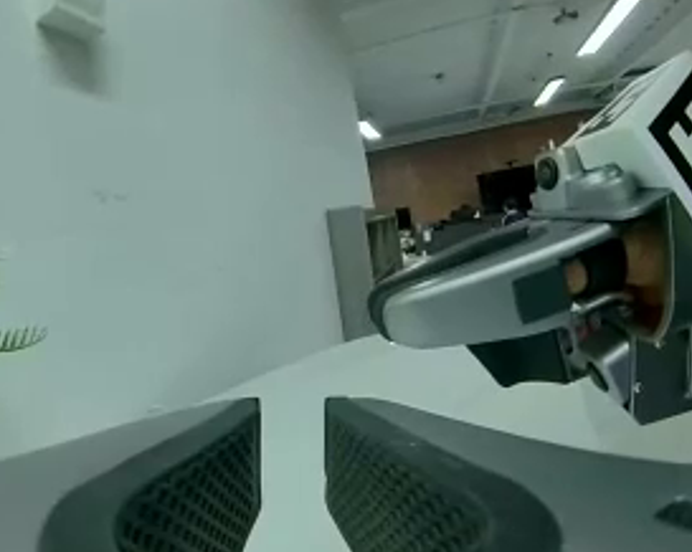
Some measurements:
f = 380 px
The camera sees the spot at pixel [574, 94] at a depth of 14.4 ft.
Straight-line distance, the spot at pixel [193, 82] to the spot at pixel [594, 44]: 14.8 ft.
In camera coordinates, the spot at pixel [594, 44] has a depth of 11.0 ft.
Looking through the camera, the spot at pixel [193, 82] is about 2.2 ft away.
The spot at pixel [493, 175] has a depth from the camera of 14.6 ft.
Taking depth into account, the spot at pixel [419, 183] and the spot at pixel [594, 72] are 9.7 ft apart.
The spot at pixel [627, 221] is at a depth of 0.5 ft.
